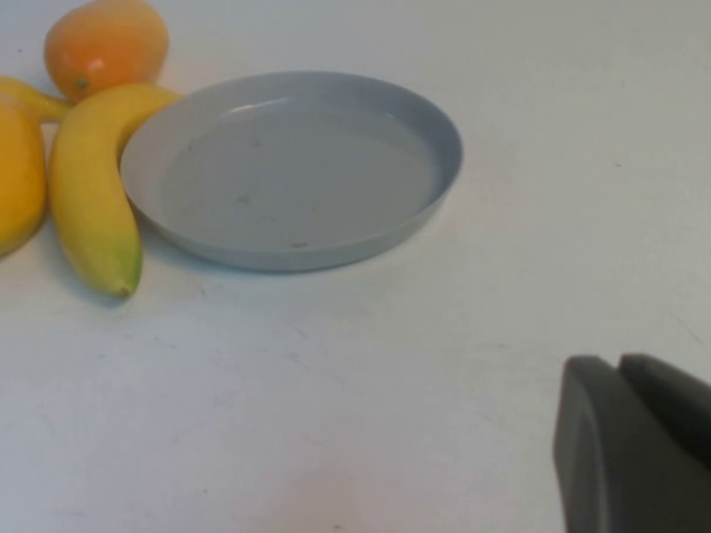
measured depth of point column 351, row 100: 413 mm.
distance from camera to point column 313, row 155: 382 mm.
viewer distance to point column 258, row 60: 481 mm.
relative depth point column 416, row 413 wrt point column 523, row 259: -67 mm.
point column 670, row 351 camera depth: 287 mm.
